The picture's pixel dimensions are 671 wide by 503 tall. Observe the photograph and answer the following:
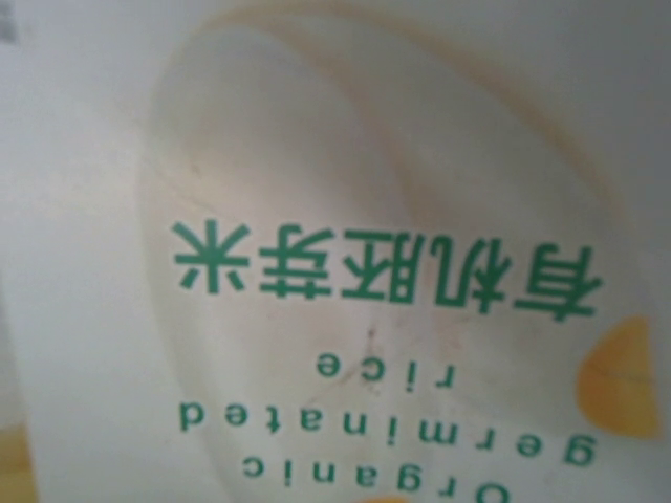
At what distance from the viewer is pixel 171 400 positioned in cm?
8.3

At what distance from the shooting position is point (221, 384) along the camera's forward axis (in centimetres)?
8.1

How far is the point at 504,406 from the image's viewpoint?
0.255 feet

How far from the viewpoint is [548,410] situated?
7.9 cm

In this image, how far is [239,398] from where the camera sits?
3.21 inches

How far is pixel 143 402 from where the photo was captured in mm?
83

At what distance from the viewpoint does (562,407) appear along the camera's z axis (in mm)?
79

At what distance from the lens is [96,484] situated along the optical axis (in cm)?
5.7
